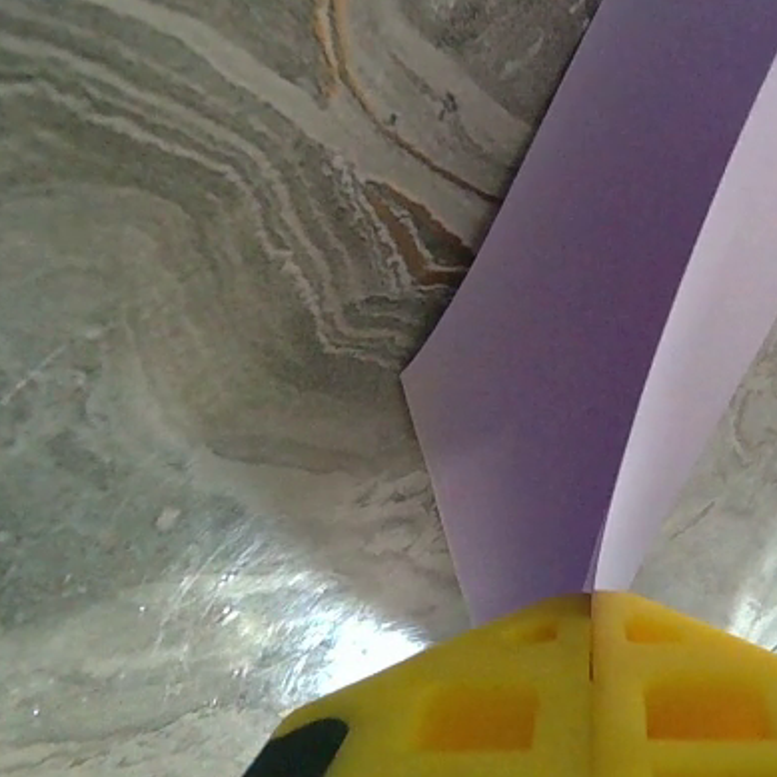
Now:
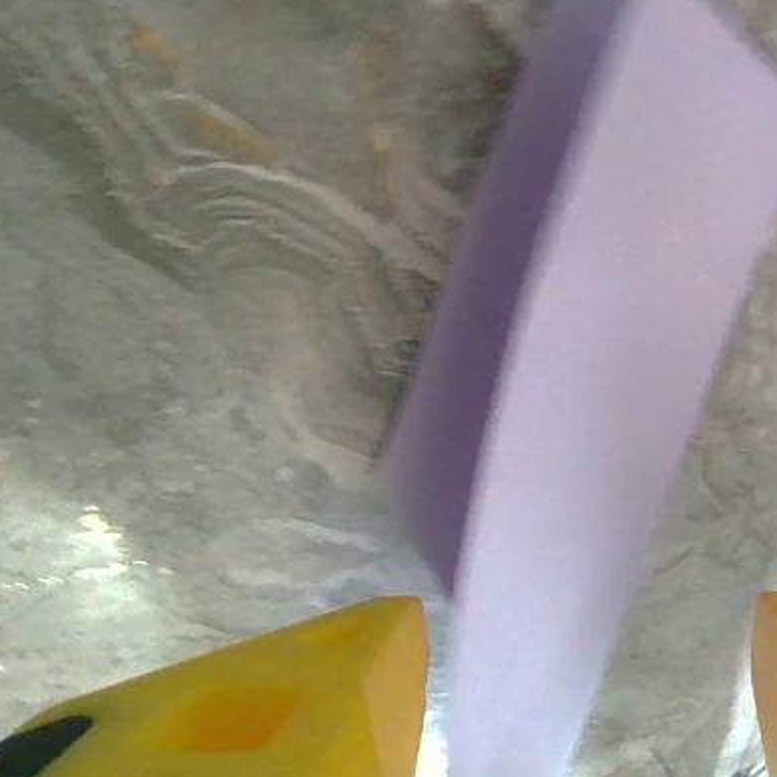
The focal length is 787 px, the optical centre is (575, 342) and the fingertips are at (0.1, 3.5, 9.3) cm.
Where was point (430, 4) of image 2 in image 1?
out of view
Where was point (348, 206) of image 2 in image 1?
[249, 63]
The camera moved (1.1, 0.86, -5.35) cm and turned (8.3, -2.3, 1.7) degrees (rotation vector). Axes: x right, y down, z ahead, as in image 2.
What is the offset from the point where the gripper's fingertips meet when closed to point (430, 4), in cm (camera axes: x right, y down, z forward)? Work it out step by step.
Same point in image 1: out of view, so can't triangulate
Depth by eye ≈ 11.3 cm
Right of the camera = (x - centre x) × depth / focal length = (430 - 575) × 11.3 / 787 = -2.1 cm
Down from the camera = (y - centre y) × depth / focal length = (4 - 342) × 11.3 / 787 = -4.9 cm
From the fingertips = (right, down, depth) - fingertips = (-2.1, -4.9, 11.3) - (0.1, 3.5, 9.3) = (-2.2, -8.4, 2.0) cm
Between the fingers? no
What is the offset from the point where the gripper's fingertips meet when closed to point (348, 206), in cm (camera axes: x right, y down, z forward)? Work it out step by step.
Same point in image 1: (249, 63)
Lens distortion: small
With the camera's turn undone = (249, 63) rotated by (-8.3, 2.3, -1.7) degrees = (291, 198)
Disparity in x = 291 - 348 = -57 px
Pixels from centre = 291 - 575 = -284 px
Depth = (focal length × move right - pixels from centre × move ahead) / disparity = (787 × 1.1 - (-284) × (-5.35)) / (-57) = (865.7 - 1519.4) / (-57) = -653.7 / (-57) = 11.5 cm
Right of the camera = (x - centre x) × depth / focal length = (348 - 575) × 11.5 / 787 = -3.3 cm
Down from the camera = (y - centre y) × depth / focal length = (206 - 342) × 11.5 / 787 = -2.0 cm
From the fingertips = (right, down, depth) - fingertips = (-3.3, -2.0, 11.5) - (0.1, 3.5, 9.3) = (-3.4, -5.5, 2.2) cm
Between the fingers? no
